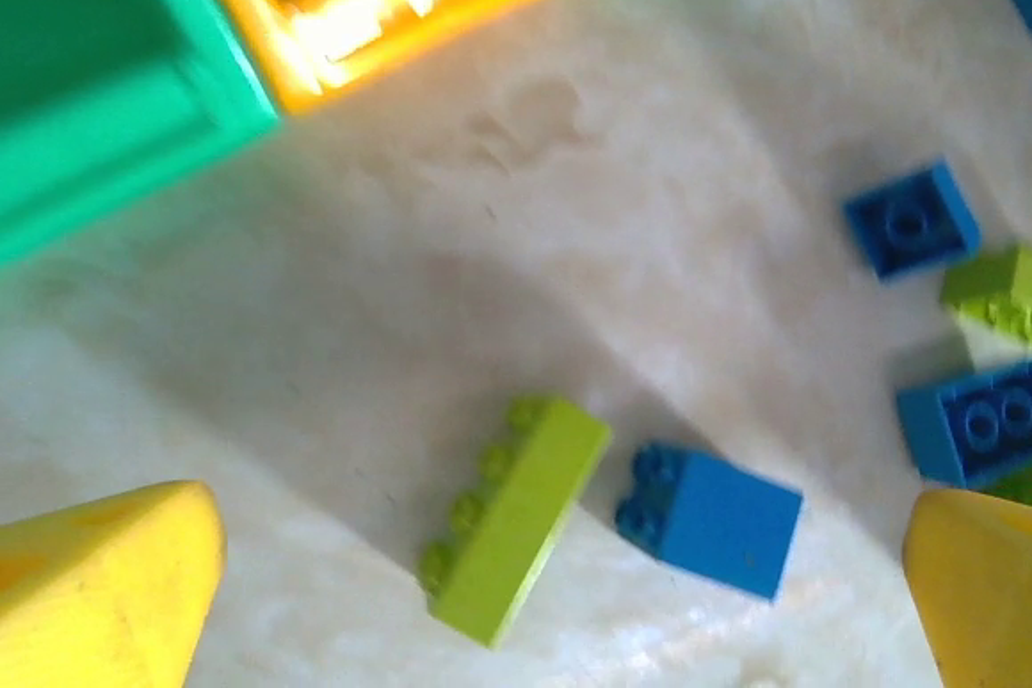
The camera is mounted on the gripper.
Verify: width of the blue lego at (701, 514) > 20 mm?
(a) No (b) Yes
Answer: (b) Yes
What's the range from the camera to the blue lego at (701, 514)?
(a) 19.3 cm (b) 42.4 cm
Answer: (a) 19.3 cm
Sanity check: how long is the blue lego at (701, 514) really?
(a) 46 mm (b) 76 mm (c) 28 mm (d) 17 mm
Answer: (a) 46 mm
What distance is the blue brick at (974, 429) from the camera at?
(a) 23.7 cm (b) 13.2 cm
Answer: (a) 23.7 cm
